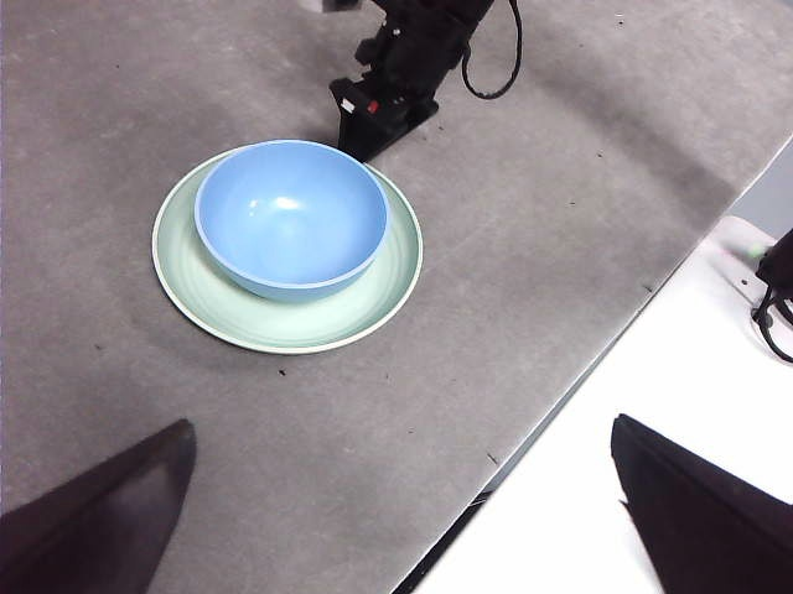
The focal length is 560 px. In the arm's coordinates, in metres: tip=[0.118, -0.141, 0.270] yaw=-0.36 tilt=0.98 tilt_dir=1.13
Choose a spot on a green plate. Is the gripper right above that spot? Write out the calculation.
Green plate: pixel (254, 322)
Spot straight below the gripper: below the image
Error right in the image ≈ -0.081 m
Error up in the image ≈ 0.173 m
Image right, in the arm's axes = (cos(yaw), sin(yaw)) = (cos(-0.36), sin(-0.36)) = (0.936, -0.352)
Image up, in the arm's axes = (-sin(yaw), cos(yaw)) = (0.352, 0.936)
Move = error right · image right + error up · image up = -0.081 · (0.936, -0.352) + 0.173 · (0.352, 0.936) = (-0.015, 0.190) m
Goal = tip + move = (0.118, -0.141) + (-0.015, 0.190) = (0.103, 0.049) m
Length of the move = √((-0.015)² + 0.190²) = 0.191 m
Lined up (within 0.02 m)? 0.191 ≥ 0.02, so no
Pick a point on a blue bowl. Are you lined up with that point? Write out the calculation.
Blue bowl: pixel (293, 213)
Spot straight below the gripper: below the image
Error right in the image ≈ -0.066 m
Error up in the image ≈ 0.273 m
Image right, in the arm's axes = (cos(yaw), sin(yaw)) = (cos(-0.36), sin(-0.36)) = (0.936, -0.352)
Image up, in the arm's axes = (-sin(yaw), cos(yaw)) = (0.352, 0.936)
Move = error right · image right + error up · image up = -0.066 · (0.936, -0.352) + 0.273 · (0.352, 0.936) = (0.034, 0.279) m
Goal = tip + move = (0.118, -0.141) + (0.034, 0.279) = (0.152, 0.138) m
Length of the move = √(0.034² + 0.279²) = 0.281 m
Lined up (within 0.02 m)? 0.281 ≥ 0.02, so no
